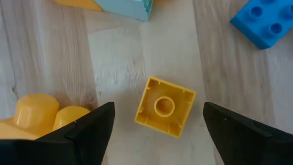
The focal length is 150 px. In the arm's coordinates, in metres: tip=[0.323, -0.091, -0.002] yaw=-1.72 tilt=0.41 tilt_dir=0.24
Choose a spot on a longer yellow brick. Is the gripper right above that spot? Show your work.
Longer yellow brick: pixel (39, 112)
Going straight down, the gripper lands at: (161, 109)
Error right in the picture ≈ -0.087 m
Error up in the picture ≈ -0.002 m
Picture right, in the arm's axes = (cos(yaw), sin(yaw)) = (cos(-1.72), sin(-1.72)) = (-0.149, -0.989)
Picture up, in the arm's axes = (-sin(yaw), cos(yaw)) = (0.989, -0.149)
Move = error right × picture right + error up × picture up = -0.087 × (-0.149, -0.989) + (-0.002) × (0.989, -0.149) = (0.011, 0.086) m
New position = tip + move = (0.323, -0.091) + (0.011, 0.086) = (0.334, -0.005) m
Length of the move = √(0.011² + 0.086²) = 0.087 m
Lined up (within 0.02 m)? 0.087 ≥ 0.02, so no
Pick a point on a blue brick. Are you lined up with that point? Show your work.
Blue brick: pixel (265, 23)
Going straight down, the gripper lands at: (161, 109)
Error right in the picture ≈ 0.070 m
Error up in the picture ≈ 0.059 m
Picture right, in the arm's axes = (cos(yaw), sin(yaw)) = (cos(-1.72), sin(-1.72)) = (-0.149, -0.989)
Picture up, in the arm's axes = (-sin(yaw), cos(yaw)) = (0.989, -0.149)
Move = error right × picture right + error up × picture up = 0.070 × (-0.149, -0.989) + 0.059 × (0.989, -0.149) = (0.048, -0.078) m
New position = tip + move = (0.323, -0.091) + (0.048, -0.078) = (0.371, -0.169) m
Length of the move = √(0.048² + (-0.078)²) = 0.092 m
Lined up (within 0.02 m)? 0.092 ≥ 0.02, so no
